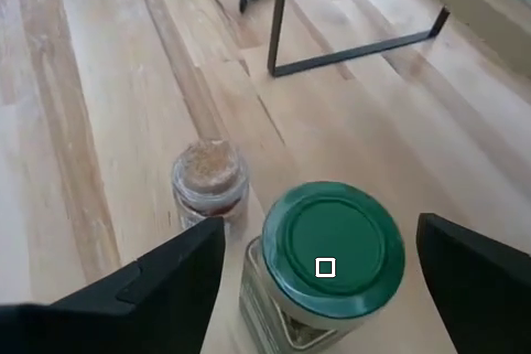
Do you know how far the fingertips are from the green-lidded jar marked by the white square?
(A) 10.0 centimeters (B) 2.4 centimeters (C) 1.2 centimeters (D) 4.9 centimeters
C
